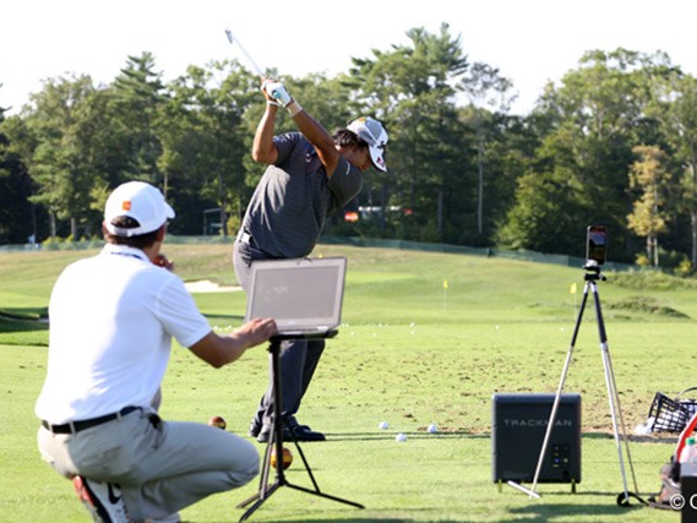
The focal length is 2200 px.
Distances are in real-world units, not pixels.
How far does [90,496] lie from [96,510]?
7 centimetres

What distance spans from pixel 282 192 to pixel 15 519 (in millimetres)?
5310

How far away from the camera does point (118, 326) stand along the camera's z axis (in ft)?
34.5

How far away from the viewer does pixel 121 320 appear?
34.6 feet

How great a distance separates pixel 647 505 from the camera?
12.7m

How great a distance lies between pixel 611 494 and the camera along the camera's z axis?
44.0 feet

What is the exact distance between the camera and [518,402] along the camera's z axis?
13.9m

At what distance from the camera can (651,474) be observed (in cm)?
1481

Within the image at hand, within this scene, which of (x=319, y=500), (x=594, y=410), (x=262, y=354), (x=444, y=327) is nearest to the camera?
(x=319, y=500)

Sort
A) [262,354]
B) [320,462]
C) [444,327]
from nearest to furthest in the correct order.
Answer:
[320,462], [262,354], [444,327]

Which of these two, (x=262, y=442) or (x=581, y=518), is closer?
(x=581, y=518)

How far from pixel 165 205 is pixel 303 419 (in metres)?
9.37

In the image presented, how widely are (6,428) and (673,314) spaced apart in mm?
59093

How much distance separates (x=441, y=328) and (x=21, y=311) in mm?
17875

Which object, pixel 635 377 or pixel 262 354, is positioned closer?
pixel 635 377

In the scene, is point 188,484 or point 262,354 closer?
point 188,484

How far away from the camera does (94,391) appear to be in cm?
1045

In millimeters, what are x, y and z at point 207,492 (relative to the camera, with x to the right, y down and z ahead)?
(-726, 1193, 11338)

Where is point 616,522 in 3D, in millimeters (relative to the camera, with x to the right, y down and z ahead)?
(1437, 1397, 11772)

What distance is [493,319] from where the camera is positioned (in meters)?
75.2

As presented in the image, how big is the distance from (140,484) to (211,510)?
5.98ft

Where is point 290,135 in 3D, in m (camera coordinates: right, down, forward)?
(-0.44, -0.96, 16.81)

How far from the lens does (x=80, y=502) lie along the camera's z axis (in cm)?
1282
